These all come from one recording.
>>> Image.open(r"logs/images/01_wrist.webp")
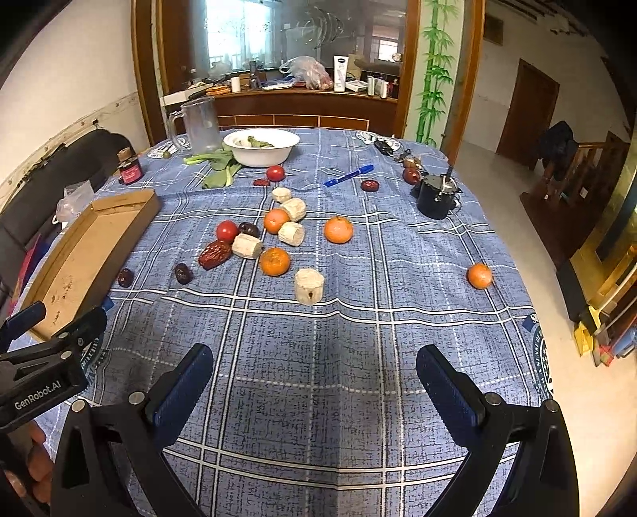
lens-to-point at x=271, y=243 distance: 30.6 cm
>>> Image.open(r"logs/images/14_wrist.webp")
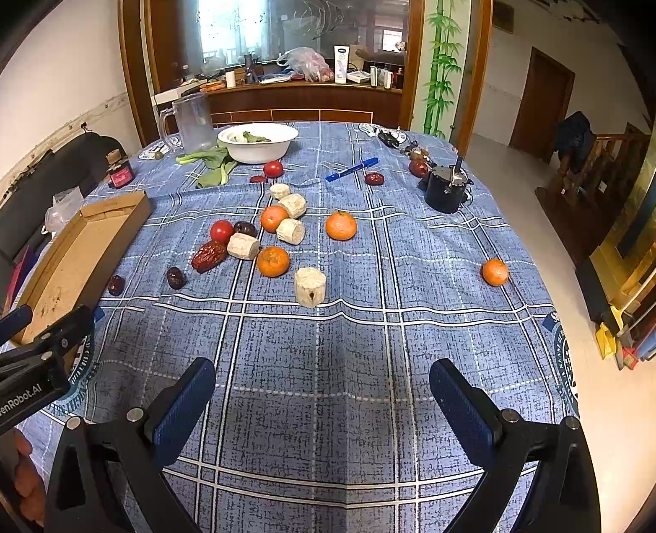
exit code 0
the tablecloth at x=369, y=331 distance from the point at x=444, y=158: 45.5 cm
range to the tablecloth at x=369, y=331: 22.3 cm
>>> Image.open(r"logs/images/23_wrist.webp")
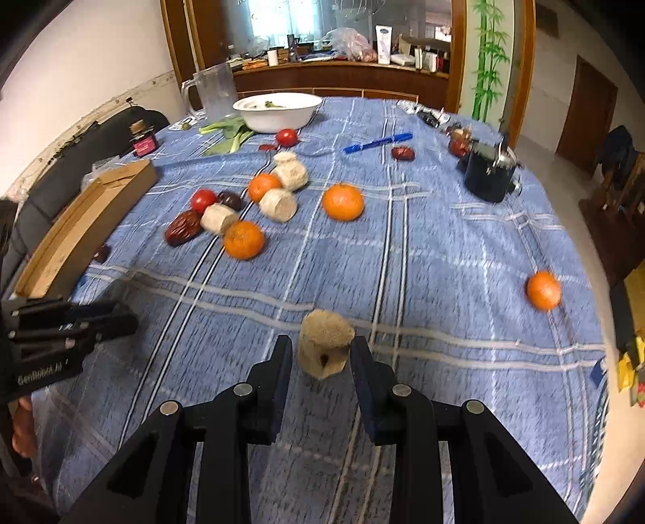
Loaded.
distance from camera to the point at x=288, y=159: 27.2 cm
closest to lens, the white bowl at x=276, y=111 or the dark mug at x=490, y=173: The dark mug
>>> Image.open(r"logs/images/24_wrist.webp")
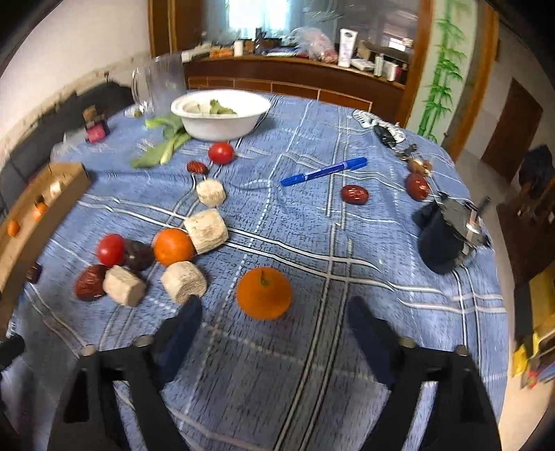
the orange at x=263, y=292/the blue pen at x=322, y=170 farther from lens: The blue pen
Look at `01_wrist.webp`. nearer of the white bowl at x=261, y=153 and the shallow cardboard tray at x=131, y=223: The shallow cardboard tray
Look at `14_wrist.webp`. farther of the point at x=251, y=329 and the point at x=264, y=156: The point at x=264, y=156
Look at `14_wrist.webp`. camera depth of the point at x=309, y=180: 37.4 cm
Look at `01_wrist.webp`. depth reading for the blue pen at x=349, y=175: 42.1 cm
